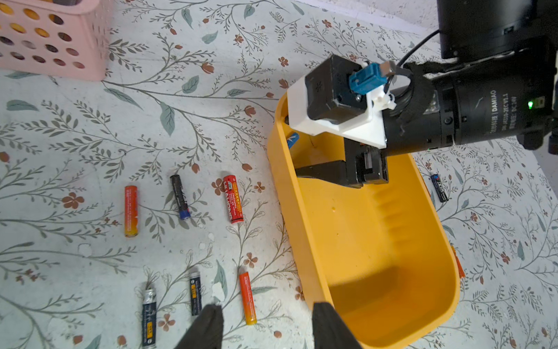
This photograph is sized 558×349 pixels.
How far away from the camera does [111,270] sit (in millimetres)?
190

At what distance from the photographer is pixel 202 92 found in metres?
0.283

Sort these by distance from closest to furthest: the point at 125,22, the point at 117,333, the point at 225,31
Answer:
1. the point at 117,333
2. the point at 125,22
3. the point at 225,31

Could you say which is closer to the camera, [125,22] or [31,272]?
[31,272]

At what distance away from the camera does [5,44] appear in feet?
0.622

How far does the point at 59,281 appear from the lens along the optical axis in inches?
6.92

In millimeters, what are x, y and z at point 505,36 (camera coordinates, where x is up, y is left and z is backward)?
(79, -139, -148)

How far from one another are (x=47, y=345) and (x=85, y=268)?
52mm

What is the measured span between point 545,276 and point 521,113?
1.383 ft

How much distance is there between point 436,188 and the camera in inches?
14.67

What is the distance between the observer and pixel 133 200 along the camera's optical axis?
207 millimetres

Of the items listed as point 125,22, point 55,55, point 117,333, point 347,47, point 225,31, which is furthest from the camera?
point 347,47

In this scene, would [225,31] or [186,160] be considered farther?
[225,31]

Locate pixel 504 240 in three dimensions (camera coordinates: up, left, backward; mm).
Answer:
(-104, -375, -391)

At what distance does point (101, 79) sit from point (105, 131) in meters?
0.057

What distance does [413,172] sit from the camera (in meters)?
0.281

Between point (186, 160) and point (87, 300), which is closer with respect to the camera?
point (87, 300)

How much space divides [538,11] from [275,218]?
237 mm

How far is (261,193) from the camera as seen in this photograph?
0.871 ft

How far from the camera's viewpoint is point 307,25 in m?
0.397

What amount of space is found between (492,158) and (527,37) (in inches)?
16.74

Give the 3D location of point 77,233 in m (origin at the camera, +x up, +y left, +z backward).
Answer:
(-0.047, 0.171, -0.191)

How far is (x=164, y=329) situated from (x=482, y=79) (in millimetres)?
300
